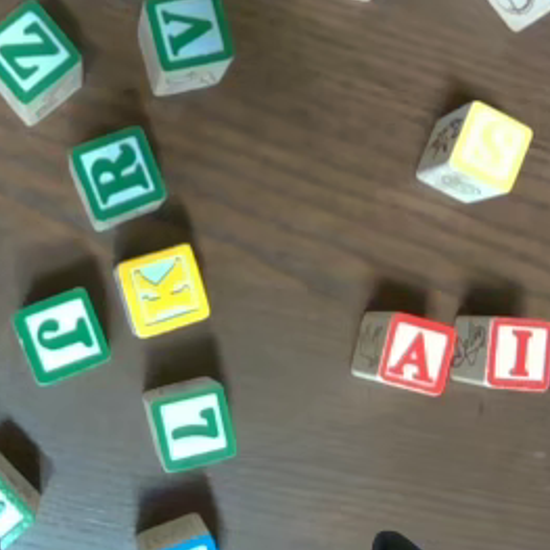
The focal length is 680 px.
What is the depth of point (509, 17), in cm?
30.7
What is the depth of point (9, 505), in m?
0.258
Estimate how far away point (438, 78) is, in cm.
30.7
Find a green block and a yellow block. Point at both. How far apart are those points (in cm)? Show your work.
Green block: at (59, 331), depth ≈ 25.8 cm
Yellow block: at (162, 287), depth ≈ 26.2 cm
Offset across the image ≈ 4.2 cm
Depth offset = 26.2 − 25.8 = 0.4 cm
Distance = √(offset across the image² + depth offset²) = √(4.2² + 0.4²) = 4.2 cm
